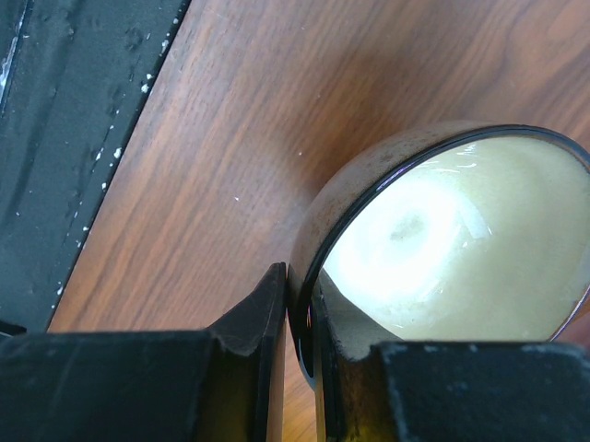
Could you estimate how far pixel (227, 275) is from the camera?
A: 161 millimetres B: 256 millimetres C: 406 millimetres D: 646 millimetres
B
Find the depth of pixel (303, 134).
A: 108 millimetres B: 213 millimetres C: 836 millimetres D: 422 millimetres
B
Less than 320 millimetres between the lens and pixel (259, 79)?
A: Yes B: No
A
